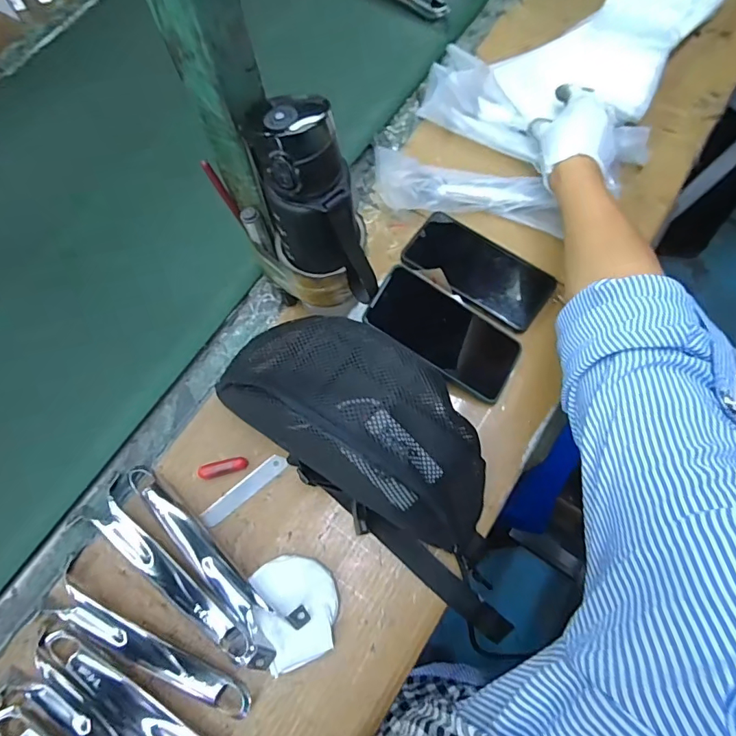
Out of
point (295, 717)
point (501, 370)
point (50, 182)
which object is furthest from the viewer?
point (50, 182)

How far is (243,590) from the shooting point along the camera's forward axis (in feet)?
1.331

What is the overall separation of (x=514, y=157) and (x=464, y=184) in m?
0.080

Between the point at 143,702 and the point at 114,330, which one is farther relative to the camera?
the point at 114,330

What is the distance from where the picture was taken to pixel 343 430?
378mm

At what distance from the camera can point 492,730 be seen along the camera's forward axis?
20.5cm

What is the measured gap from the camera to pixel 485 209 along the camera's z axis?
0.557 metres

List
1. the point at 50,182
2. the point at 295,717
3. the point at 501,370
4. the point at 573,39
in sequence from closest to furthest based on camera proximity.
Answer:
the point at 295,717
the point at 501,370
the point at 573,39
the point at 50,182

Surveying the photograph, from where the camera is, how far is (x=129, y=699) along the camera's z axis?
0.389 meters

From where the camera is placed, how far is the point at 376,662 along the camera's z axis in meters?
0.407

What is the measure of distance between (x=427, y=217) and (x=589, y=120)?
19.0 centimetres

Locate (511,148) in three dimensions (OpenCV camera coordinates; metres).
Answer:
(0.174, -0.263, 0.583)

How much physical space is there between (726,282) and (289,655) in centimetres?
147.2

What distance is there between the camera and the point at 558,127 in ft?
1.686

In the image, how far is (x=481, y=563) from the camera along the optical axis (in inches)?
26.57

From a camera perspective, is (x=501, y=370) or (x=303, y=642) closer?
(x=303, y=642)

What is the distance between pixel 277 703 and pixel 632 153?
0.682 m

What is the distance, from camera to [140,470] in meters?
0.460

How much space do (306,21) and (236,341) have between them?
66.9 cm

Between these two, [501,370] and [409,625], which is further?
[501,370]

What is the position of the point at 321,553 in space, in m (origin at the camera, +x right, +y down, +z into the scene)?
(-0.045, 0.181, 0.441)

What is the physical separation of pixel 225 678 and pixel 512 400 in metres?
0.376

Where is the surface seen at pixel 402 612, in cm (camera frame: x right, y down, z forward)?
(3.2, 22.8, 42.2)
